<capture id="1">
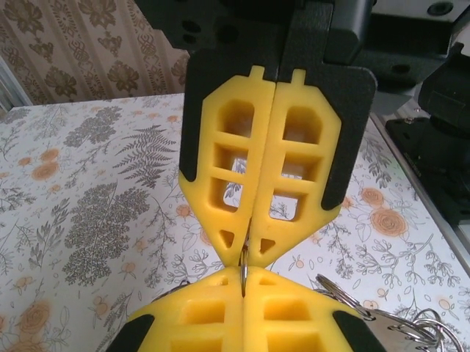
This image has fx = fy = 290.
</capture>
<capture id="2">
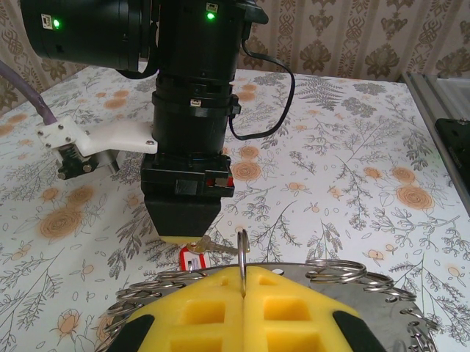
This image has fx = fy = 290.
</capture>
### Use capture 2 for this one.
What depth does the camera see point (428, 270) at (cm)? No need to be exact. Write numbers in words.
Twenty-six centimetres

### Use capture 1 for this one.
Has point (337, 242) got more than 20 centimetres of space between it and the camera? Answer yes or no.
Yes

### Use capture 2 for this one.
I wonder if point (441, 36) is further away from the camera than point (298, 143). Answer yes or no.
Yes

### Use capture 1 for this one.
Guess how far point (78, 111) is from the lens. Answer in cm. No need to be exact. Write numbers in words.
Fifty-seven centimetres

